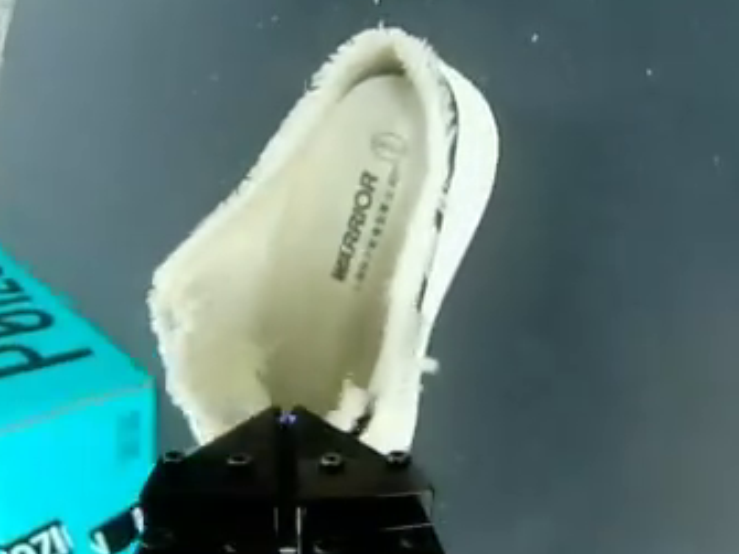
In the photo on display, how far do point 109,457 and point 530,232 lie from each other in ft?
1.056

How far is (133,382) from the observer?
1.007 feet

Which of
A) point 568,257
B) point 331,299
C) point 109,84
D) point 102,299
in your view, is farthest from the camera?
point 102,299

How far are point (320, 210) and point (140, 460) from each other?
272mm

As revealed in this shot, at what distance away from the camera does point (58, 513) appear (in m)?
0.257

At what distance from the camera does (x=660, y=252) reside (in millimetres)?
168

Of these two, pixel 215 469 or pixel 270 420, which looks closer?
pixel 215 469

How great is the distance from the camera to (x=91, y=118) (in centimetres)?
32.1

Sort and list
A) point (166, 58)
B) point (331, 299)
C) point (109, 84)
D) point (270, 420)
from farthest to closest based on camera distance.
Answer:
point (109, 84) → point (166, 58) → point (331, 299) → point (270, 420)

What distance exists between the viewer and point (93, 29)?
1.018ft

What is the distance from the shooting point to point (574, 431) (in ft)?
0.638

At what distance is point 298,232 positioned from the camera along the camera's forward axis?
19.8 centimetres

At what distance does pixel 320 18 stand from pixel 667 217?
0.193m

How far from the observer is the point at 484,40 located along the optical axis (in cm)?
18.5

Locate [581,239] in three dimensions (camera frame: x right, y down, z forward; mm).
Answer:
(90, -14, 183)

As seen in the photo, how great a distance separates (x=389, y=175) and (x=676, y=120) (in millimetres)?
128

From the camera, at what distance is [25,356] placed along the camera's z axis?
0.279 meters

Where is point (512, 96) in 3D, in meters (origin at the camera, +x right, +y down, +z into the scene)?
(0.064, -0.076, 0.185)

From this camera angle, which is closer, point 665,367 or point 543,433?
point 665,367

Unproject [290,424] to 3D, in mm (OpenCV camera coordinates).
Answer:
(-18, 35, 106)

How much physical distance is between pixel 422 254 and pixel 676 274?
0.115 metres

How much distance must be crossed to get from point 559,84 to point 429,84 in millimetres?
66

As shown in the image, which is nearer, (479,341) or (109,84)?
(479,341)
